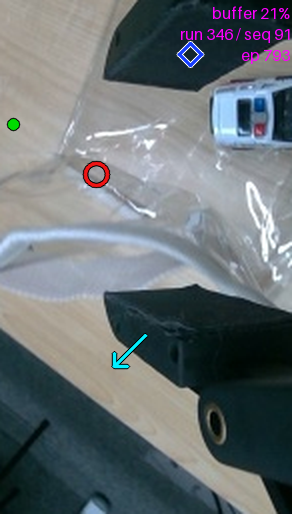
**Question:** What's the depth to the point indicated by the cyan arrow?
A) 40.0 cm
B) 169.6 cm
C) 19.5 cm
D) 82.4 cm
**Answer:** A) 40.0 cm

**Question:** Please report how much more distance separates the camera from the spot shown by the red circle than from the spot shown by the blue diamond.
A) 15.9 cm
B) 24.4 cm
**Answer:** B) 24.4 cm

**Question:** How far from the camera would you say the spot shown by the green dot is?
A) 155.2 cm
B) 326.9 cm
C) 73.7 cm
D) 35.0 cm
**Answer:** D) 35.0 cm

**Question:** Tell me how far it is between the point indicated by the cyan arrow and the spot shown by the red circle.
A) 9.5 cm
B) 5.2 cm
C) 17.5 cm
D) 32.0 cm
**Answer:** C) 17.5 cm

